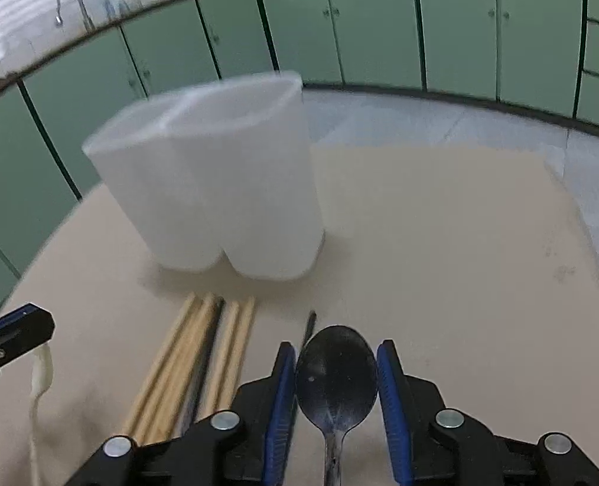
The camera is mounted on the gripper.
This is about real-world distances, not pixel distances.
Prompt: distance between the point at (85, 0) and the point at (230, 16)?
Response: 0.860 m.

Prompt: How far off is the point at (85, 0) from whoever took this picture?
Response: 1.404 m.

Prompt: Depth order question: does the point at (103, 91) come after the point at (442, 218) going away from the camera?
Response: Yep.

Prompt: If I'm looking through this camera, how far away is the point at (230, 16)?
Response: 1.654 m.

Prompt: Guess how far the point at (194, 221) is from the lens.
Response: 0.246 m.

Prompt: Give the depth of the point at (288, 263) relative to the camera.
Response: 0.243 m.

